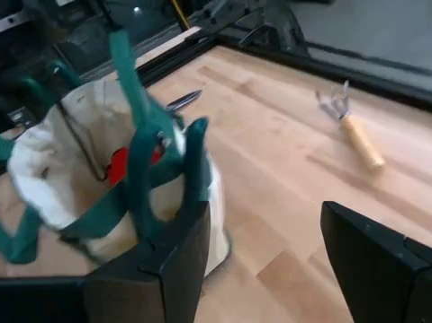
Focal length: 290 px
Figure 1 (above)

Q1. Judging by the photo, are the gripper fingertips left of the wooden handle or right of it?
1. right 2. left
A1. 2. left

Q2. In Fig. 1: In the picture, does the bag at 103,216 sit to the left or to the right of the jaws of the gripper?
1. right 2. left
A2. 2. left

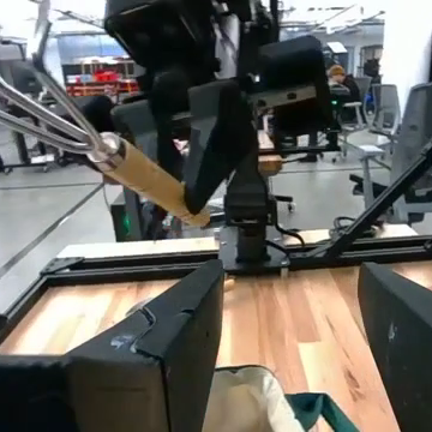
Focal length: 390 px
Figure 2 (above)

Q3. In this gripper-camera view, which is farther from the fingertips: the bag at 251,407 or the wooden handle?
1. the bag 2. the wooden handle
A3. 1. the bag

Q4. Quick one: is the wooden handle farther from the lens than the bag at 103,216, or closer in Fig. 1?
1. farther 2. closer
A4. 1. farther

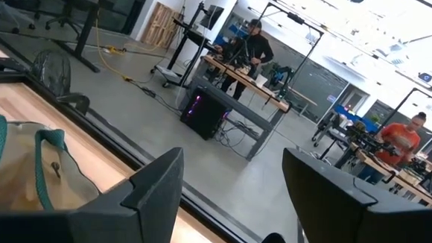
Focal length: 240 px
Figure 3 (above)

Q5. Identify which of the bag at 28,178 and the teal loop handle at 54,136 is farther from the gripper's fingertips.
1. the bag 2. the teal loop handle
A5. 1. the bag

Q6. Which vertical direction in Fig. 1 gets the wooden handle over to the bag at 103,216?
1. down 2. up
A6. 1. down

